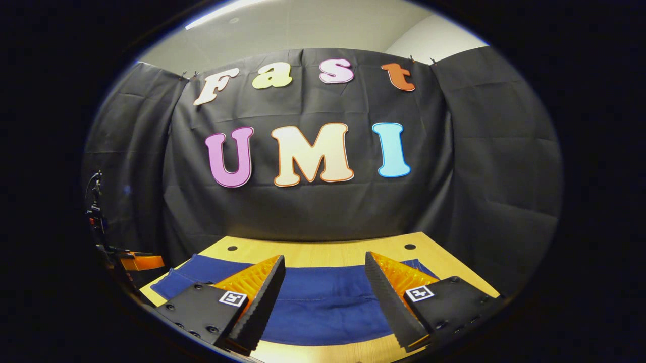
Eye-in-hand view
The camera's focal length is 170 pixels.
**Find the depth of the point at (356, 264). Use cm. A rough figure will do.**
Approximately 52 centimetres

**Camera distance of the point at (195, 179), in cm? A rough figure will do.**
Approximately 63 centimetres

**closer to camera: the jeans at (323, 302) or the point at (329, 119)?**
The jeans at (323, 302)

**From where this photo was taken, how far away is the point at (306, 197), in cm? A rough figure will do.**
Approximately 67 centimetres

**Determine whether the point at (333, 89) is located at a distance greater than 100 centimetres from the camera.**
No

